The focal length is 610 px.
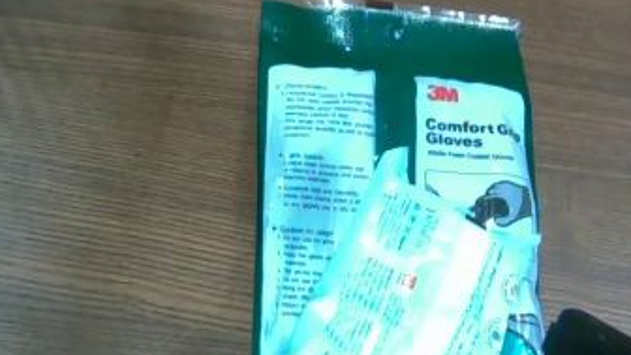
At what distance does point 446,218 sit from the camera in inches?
9.93

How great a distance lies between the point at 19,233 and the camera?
9.94 inches

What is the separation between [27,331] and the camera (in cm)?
24.4

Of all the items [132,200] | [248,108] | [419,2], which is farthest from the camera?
[419,2]

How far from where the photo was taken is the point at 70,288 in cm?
25.2

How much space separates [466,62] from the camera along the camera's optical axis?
1.046 feet

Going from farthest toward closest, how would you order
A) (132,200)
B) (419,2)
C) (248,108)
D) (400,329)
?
(419,2) → (248,108) → (132,200) → (400,329)

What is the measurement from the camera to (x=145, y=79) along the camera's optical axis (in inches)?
11.16

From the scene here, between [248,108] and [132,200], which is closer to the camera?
[132,200]

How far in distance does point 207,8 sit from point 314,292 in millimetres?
150

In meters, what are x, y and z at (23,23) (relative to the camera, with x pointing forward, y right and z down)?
(0.276, -0.142, -0.075)

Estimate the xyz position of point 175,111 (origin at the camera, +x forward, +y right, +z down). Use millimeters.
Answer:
(283, -67, -31)

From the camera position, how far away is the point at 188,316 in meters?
0.261

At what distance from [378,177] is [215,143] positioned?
7.8cm

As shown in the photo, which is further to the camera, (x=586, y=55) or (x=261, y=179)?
(x=586, y=55)

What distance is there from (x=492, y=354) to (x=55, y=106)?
21.3cm

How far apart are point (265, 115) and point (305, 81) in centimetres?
2.5

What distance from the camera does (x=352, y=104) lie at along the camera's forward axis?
28.8 cm

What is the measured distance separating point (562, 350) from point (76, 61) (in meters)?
0.250

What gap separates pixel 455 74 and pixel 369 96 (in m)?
0.050

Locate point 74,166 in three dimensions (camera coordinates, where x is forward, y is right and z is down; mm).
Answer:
(265, -109, -5)

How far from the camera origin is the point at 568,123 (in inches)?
13.04
